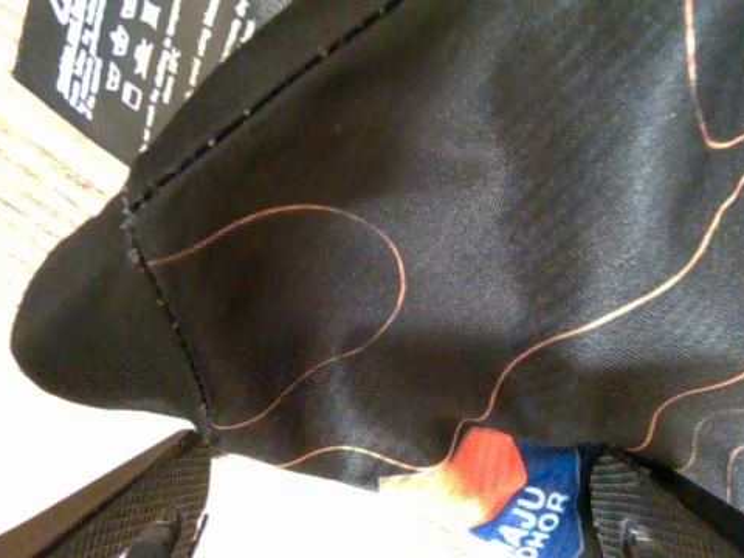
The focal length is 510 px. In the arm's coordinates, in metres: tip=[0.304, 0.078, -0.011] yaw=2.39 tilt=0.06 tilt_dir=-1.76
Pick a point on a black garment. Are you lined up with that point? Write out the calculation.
Black garment: at (520, 214)
Where the gripper would land: (401, 458)
Error right in the image: about 0.017 m
Error up in the image: about 0.048 m
Image right, in the arm's axes = (cos(yaw), sin(yaw)) = (cos(2.39), sin(2.39)) = (-0.731, 0.683)
Image up, in the arm's axes = (-sin(yaw), cos(yaw)) = (-0.683, -0.731)
Move = error right * image right + error up * image up = 0.017 * (-0.731, 0.683) + 0.048 * (-0.683, -0.731) = (-0.045, -0.023) m
Goal = tip + move = (0.304, 0.078) + (-0.045, -0.023) = (0.259, 0.055) m
Distance to move = sqrt((-0.045)^2 + (-0.023)^2) = 0.051 m
Lined up (within 0.02 m)? 0.051 >= 0.02, so no
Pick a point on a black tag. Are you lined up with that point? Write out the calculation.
Black tag: at (117, 55)
Where the gripper would land: (401, 458)
Error right in the image: about -0.040 m
Error up in the image: about 0.069 m
Image right, in the arm's axes = (cos(yaw), sin(yaw)) = (cos(2.39), sin(2.39)) = (-0.731, 0.683)
Image up, in the arm's axes = (-sin(yaw), cos(yaw)) = (-0.683, -0.731)
Move = error right * image right + error up * image up = -0.040 * (-0.731, 0.683) + 0.069 * (-0.683, -0.731) = (-0.018, -0.078) m
Goal = tip + move = (0.304, 0.078) + (-0.018, -0.078) = (0.286, 0.000) m
Distance to move = sqrt((-0.018)^2 + (-0.078)^2) = 0.080 m
Lined up (within 0.02 m)? 0.080 >= 0.02, so no
